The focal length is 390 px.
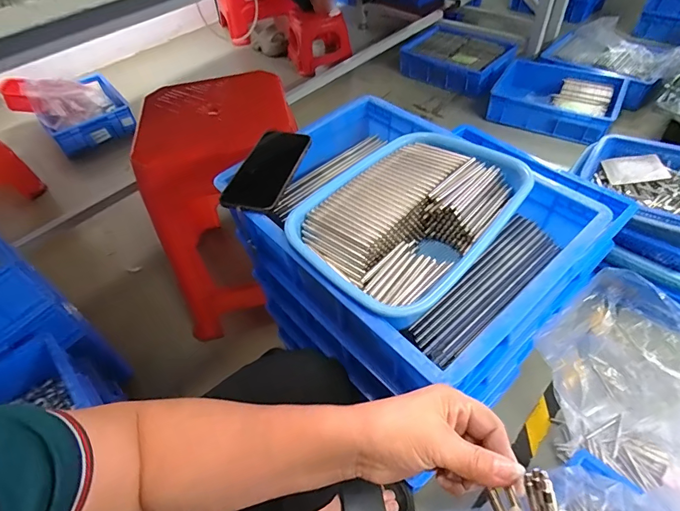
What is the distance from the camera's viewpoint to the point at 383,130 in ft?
2.221

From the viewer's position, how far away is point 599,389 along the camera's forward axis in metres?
0.800

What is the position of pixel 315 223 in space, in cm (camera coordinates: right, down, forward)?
(-2.9, -3.8, 47.6)

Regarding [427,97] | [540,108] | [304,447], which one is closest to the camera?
[304,447]

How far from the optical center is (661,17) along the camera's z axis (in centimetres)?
171.4

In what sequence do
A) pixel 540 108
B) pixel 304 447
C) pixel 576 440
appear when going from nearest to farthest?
pixel 304 447, pixel 576 440, pixel 540 108

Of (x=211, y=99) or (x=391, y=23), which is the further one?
(x=391, y=23)

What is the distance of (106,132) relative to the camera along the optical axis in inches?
56.50

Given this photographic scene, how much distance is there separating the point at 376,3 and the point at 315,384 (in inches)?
87.61

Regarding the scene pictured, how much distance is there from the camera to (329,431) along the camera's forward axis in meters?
0.291

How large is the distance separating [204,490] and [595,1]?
8.613ft

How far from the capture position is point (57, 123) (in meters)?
1.351

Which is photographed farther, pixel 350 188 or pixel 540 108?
pixel 540 108

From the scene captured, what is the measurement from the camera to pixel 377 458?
282mm

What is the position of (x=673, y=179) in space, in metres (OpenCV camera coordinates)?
(0.712, -0.161, 0.841)

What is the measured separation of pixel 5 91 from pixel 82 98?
22.6 centimetres

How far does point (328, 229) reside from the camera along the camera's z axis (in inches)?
18.63

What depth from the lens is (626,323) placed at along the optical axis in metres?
0.878

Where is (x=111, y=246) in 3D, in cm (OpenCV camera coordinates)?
(-77.4, -3.0, 133.2)

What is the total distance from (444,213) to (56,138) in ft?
4.909

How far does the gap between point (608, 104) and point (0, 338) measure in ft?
5.838

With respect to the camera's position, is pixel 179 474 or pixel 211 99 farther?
pixel 211 99

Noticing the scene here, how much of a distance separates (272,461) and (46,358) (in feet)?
1.674
